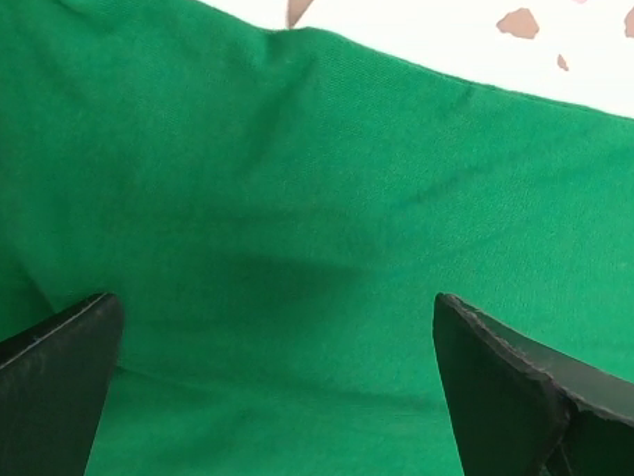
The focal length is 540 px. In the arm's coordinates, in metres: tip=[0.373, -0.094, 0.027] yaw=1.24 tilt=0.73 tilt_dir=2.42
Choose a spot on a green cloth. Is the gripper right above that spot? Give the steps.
Green cloth: at (277, 192)
Spot straight below the gripper: (254, 285)
Gap right in the image ≈ 0.007 m
Gap up in the image ≈ 0.029 m
Image right, in the arm's axes = (cos(yaw), sin(yaw)) = (cos(1.24), sin(1.24)) = (0.325, 0.946)
Image up, in the arm's axes = (-sin(yaw), cos(yaw)) = (-0.946, 0.325)
Move = gap right × image right + gap up × image up = 0.007 × (0.325, 0.946) + 0.029 × (-0.946, 0.325) = (-0.025, 0.016) m
Goal = tip + move = (0.373, -0.094) + (-0.025, 0.016) = (0.348, -0.078) m
Distance to move = √((-0.025)² + 0.016²) = 0.030 m
Lined up (within 0.02 m)? 0.030 ≥ 0.02, so no
